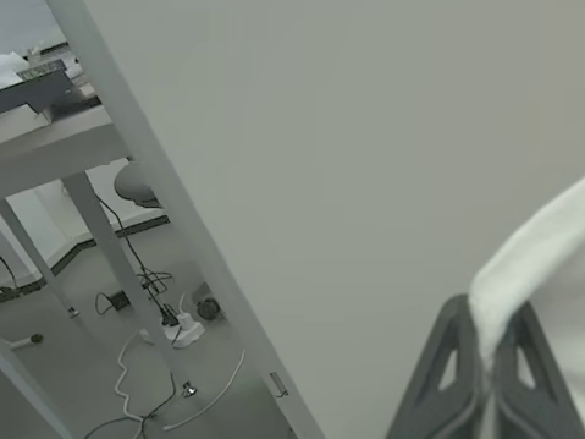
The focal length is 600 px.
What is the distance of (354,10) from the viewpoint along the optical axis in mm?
489

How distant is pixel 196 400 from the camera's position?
1631 millimetres

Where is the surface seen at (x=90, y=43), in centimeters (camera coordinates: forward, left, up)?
(53.0, 14.9, 13.5)

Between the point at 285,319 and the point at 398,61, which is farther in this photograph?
the point at 285,319

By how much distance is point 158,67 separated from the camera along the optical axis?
0.533 m

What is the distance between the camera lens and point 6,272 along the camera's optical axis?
2832 millimetres

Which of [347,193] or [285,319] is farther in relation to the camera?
[285,319]

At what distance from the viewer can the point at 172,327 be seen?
6.719 feet

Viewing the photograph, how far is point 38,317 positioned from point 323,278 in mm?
2354

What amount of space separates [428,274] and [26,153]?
43.3 centimetres

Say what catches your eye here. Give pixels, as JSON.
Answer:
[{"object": "table leg", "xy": [99, 231]}]

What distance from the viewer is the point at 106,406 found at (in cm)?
179.5

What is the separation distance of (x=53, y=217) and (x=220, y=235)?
2891 millimetres

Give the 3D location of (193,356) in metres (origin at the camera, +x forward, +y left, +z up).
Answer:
(1.866, 0.280, -0.403)

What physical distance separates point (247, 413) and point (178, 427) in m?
0.189

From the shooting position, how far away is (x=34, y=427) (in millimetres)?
1849

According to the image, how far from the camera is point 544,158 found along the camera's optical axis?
511 mm
